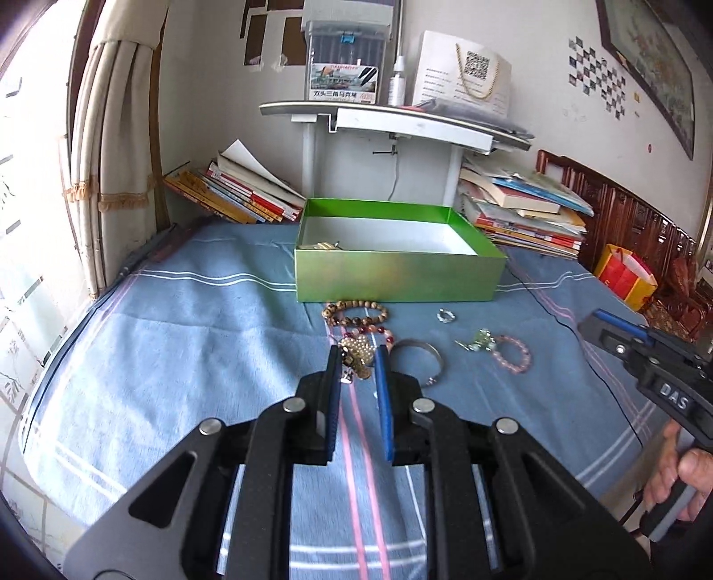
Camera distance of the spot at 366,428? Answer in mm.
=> 202 mm or so.
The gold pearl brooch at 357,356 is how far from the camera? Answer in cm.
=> 13.5 cm.
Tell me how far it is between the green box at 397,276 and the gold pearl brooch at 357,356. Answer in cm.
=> approx 20.4 cm
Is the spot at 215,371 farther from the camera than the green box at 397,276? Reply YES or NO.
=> NO
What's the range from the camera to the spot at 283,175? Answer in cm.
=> It's about 62.7 cm away.
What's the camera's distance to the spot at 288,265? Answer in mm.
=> Close to 411 mm.
